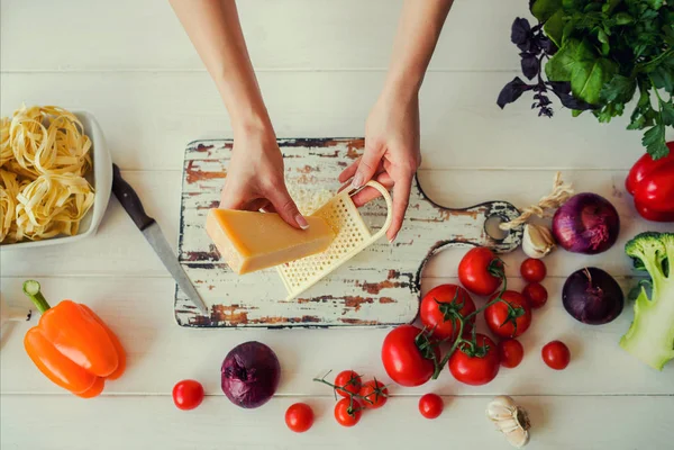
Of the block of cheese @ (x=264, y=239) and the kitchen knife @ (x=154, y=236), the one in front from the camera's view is the block of cheese.
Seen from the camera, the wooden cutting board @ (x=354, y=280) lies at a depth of 888 mm.
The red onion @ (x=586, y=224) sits 862 mm from the camera.
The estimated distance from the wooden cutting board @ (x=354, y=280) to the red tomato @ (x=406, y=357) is 116 mm.
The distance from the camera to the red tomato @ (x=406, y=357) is 830 mm.
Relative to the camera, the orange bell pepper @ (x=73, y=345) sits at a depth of 841 mm.
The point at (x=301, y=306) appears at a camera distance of 883 mm.
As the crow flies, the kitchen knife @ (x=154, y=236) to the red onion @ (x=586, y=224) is 522 mm.
